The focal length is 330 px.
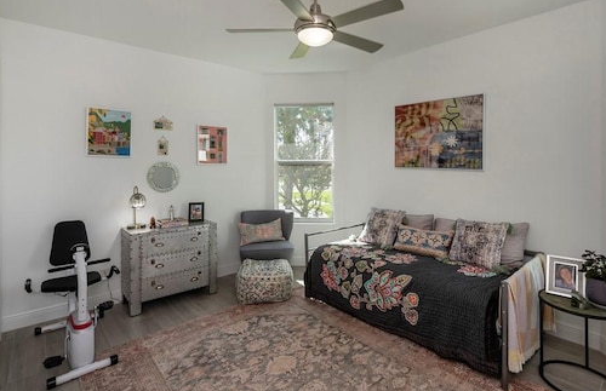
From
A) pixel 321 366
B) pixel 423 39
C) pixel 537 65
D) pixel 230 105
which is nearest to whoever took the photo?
pixel 321 366

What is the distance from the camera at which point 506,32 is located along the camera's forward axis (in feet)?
10.1

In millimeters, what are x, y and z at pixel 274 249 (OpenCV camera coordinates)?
(-331, 644, 3945)

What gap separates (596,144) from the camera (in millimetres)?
2598

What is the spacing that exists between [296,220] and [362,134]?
1541 mm

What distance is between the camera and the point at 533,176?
2.97 meters

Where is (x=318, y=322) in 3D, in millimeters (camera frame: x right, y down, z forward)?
(145, 1173, 3080)

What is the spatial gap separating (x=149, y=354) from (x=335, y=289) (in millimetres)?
1682

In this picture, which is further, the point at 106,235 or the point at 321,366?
the point at 106,235

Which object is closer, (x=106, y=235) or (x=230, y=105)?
(x=106, y=235)

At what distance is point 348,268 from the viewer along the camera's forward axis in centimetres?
319

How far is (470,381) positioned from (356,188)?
107 inches

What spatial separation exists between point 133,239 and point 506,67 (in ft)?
12.9

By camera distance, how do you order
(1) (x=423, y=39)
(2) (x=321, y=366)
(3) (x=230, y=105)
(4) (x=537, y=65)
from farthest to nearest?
(3) (x=230, y=105)
(1) (x=423, y=39)
(4) (x=537, y=65)
(2) (x=321, y=366)

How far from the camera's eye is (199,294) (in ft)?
12.5

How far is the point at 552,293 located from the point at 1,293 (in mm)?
4454

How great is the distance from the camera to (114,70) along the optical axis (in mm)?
3502

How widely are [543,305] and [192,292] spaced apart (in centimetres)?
341

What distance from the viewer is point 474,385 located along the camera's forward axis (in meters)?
2.20

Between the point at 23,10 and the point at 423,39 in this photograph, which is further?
the point at 423,39

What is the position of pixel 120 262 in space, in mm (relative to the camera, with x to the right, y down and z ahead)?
(-1957, 715, 3610)

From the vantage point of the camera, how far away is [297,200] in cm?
485

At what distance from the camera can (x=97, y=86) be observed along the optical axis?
342cm
